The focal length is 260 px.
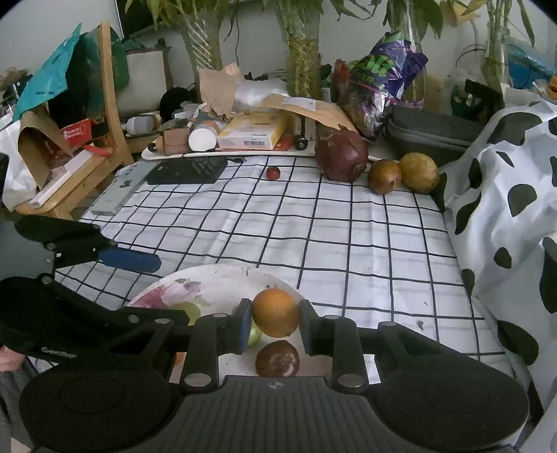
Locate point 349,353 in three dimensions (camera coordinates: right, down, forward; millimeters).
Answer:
(22, 33, 71)

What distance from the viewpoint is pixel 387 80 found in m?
0.349

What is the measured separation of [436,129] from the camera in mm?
308

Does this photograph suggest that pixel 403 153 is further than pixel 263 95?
No

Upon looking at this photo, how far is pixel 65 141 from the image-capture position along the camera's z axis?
62.9 cm

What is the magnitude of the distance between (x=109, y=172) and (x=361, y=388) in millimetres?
975

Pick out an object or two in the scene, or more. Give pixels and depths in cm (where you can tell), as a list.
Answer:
- cluttered tray (264, 154): 42.0 cm
- cow-print cover (505, 195)
- black keyboard (186, 170): 41.7 cm
- dark red dragon fruit (342, 157): 32.5 cm
- small red fruit (273, 173): 37.6 cm
- small orange (276, 313): 13.4 cm

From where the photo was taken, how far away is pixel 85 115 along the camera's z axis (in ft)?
2.294

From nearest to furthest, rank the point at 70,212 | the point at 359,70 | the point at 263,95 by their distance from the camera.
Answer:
the point at 359,70, the point at 263,95, the point at 70,212

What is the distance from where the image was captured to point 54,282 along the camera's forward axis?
115mm

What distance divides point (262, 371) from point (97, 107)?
0.984 m

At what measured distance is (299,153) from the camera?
0.404m

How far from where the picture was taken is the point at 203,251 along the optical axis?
0.977 feet

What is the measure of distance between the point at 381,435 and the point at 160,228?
0.353 metres

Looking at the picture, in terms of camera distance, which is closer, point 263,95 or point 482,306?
point 482,306

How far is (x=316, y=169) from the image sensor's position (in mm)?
393

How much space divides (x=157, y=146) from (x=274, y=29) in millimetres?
735

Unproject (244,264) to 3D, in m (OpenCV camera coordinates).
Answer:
(-0.033, 0.023, 0.277)
